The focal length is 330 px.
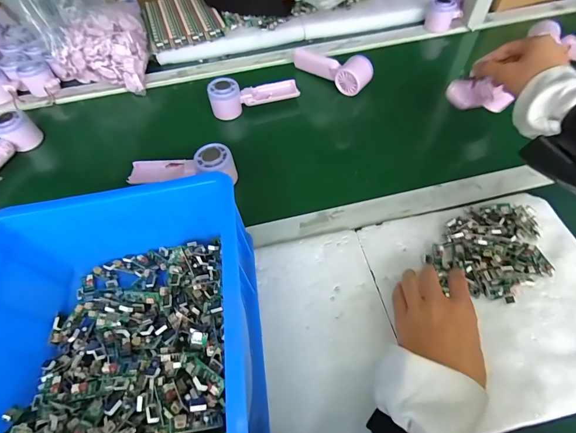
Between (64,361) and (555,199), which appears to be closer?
(64,361)

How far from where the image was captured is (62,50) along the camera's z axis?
2.006ft

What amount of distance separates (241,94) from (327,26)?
11.78 inches

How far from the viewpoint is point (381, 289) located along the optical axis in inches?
15.76

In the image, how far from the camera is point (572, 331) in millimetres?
358

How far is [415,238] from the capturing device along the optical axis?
0.43 metres

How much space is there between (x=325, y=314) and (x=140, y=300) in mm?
214

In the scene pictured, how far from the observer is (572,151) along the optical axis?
0.33m

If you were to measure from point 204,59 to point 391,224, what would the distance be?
55.1cm

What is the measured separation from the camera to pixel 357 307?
0.39 m

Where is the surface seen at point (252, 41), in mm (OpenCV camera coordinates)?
(-79, -385, 714)

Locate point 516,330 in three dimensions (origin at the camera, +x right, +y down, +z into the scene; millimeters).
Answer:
(255, 126, 361)

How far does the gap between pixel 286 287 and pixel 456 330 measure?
0.619 ft

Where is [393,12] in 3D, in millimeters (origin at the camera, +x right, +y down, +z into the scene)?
(241, -466, 733)

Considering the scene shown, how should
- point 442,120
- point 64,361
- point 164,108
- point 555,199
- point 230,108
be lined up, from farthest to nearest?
point 442,120
point 164,108
point 230,108
point 555,199
point 64,361

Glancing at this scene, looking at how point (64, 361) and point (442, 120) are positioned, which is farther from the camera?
point (442, 120)

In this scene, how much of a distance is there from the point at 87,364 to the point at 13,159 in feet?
1.44

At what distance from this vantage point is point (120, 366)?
1.033 feet

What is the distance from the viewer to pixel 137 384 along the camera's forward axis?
30.9 centimetres

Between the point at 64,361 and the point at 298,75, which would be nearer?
the point at 64,361

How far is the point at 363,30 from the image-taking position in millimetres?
725

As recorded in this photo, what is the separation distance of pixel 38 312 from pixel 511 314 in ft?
1.75

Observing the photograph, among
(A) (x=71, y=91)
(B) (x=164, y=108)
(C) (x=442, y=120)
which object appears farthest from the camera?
(C) (x=442, y=120)
